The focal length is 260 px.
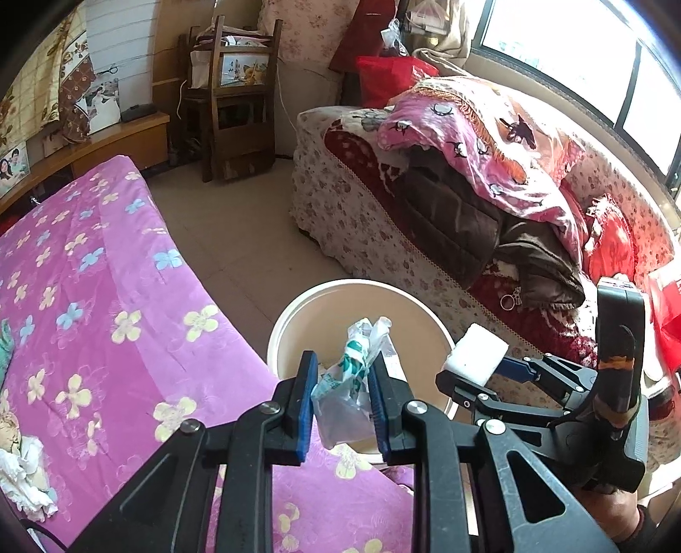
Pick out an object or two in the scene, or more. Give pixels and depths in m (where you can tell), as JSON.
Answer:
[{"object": "crumpled wrapper", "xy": [348, 374]}, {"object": "pink blanket", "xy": [489, 140], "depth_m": 0.486}, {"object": "dark brown jacket", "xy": [460, 220], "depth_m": 0.498}, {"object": "sofa cover", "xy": [341, 213], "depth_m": 0.772}]

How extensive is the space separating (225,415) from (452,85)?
799 millimetres

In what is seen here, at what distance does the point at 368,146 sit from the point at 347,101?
99.9 centimetres

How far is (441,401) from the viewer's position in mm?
334

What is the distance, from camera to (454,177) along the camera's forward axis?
50.1cm

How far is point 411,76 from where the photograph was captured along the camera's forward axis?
63.9 centimetres

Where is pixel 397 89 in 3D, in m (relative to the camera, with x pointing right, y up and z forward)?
(0.192, 0.682, 0.665)

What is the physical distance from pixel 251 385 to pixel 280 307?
0.609 meters

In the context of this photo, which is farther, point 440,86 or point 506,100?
point 506,100

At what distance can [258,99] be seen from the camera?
1066 millimetres

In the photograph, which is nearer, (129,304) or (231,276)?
(129,304)

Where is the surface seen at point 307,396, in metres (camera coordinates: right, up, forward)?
(-0.011, -0.036, 0.085)

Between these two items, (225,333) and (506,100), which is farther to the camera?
(506,100)

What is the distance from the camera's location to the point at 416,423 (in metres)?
0.068

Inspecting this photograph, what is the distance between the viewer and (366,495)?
15.0 cm

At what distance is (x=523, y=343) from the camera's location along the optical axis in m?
0.485

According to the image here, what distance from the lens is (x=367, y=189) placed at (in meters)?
0.635

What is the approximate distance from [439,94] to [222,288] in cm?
83.6
